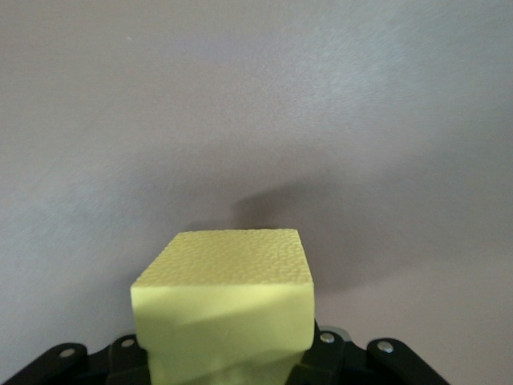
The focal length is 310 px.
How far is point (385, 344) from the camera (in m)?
0.105
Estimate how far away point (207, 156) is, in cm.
18.8
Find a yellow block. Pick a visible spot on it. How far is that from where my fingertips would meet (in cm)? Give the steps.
Where the fingertips would meet: pixel (238, 306), depth ≈ 16.4 cm
Yellow block: pixel (223, 301), depth ≈ 10.0 cm
Forward = object depth − fingertip depth = 10.0 − 16.4 = -6.4 cm
Right of the fingertips ≈ -0.1 cm
Down from the fingertips ≈ -2.5 cm
Straight-line distance = √(forward² + right² + down²) = √((-6.4)² + (-0.1)² + (-2.5)²) = 6.9 cm
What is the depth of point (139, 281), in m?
0.105
